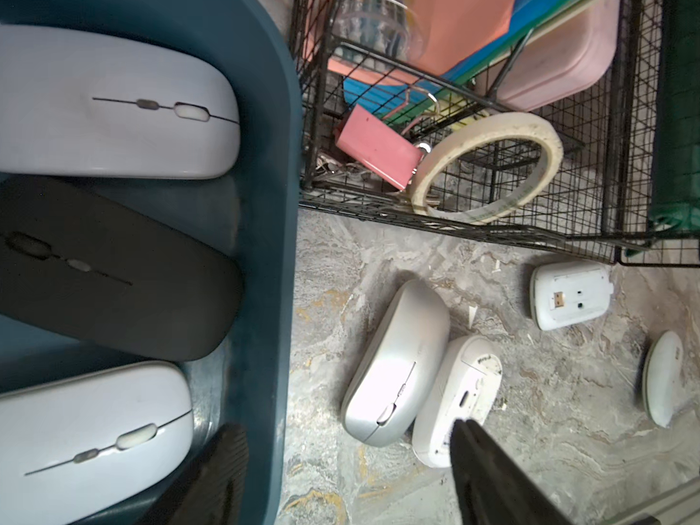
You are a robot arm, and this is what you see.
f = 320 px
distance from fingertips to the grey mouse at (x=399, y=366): 12.5 centimetres
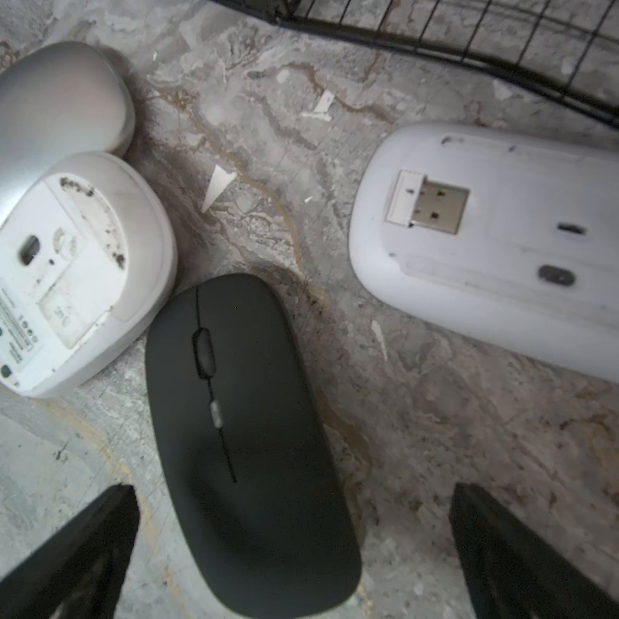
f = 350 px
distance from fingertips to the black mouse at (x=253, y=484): 2.2 centimetres
